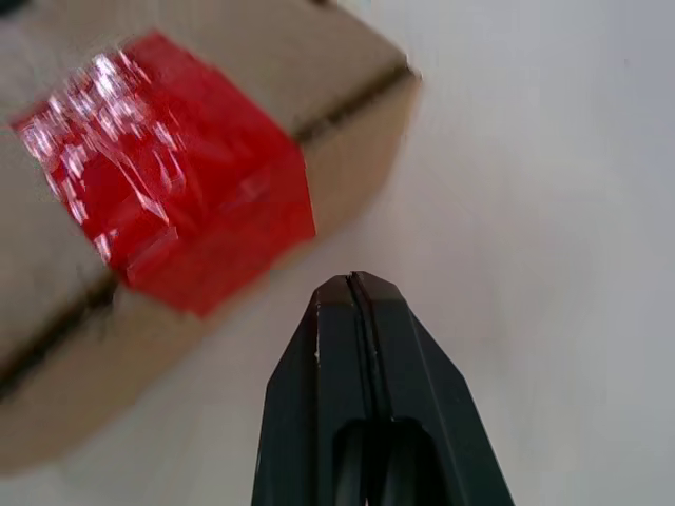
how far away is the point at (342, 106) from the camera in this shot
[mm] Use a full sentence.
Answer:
In camera coordinates, the point at (342, 106) has a depth of 100 millimetres.
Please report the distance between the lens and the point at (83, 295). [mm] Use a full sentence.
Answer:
In this image, the depth of the point at (83, 295) is roughly 84 millimetres.
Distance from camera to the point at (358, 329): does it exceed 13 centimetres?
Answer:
no
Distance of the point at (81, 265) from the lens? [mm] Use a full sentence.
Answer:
The estimated depth of the point at (81, 265) from the camera is 85 millimetres.
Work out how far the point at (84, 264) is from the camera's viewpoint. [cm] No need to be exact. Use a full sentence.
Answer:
The distance from the camera to the point at (84, 264) is 9 centimetres.
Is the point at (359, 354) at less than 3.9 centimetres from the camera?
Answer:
no
